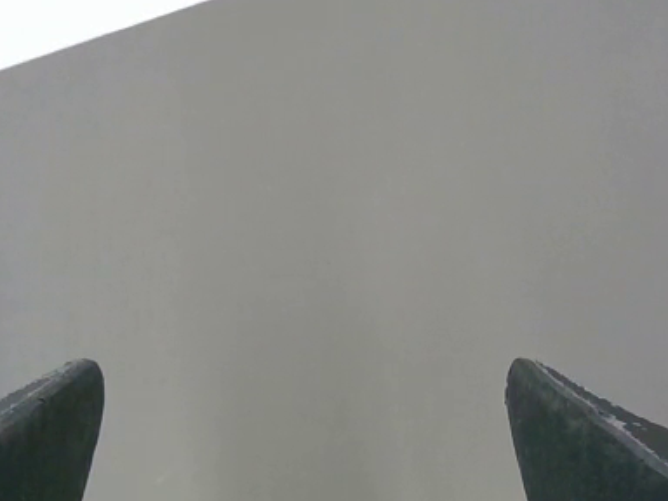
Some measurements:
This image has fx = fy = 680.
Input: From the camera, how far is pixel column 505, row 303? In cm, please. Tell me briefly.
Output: The camera is separated from pixel column 505, row 303 by 42.3cm.
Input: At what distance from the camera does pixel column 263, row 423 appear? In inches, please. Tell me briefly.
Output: Along the camera's viewing axis, pixel column 263, row 423 is 17.0in out.
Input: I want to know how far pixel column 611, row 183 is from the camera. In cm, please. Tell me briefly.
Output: In camera coordinates, pixel column 611, row 183 has a depth of 43.8cm.
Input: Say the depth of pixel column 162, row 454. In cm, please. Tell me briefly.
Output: The camera sees pixel column 162, row 454 at a depth of 44.1cm.
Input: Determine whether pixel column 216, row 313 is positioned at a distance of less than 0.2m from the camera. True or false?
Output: false
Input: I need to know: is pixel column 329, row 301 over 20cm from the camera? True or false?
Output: true
